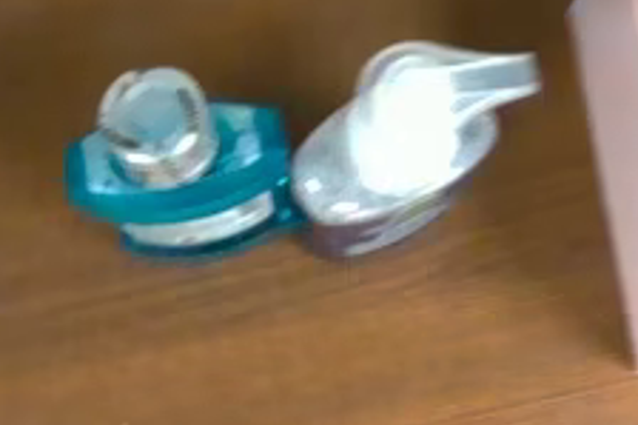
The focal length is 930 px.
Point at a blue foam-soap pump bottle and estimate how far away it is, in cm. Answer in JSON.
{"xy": [180, 166], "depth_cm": 28.8}
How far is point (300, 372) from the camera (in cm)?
42.3
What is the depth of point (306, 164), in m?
0.356
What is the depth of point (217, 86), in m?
0.463
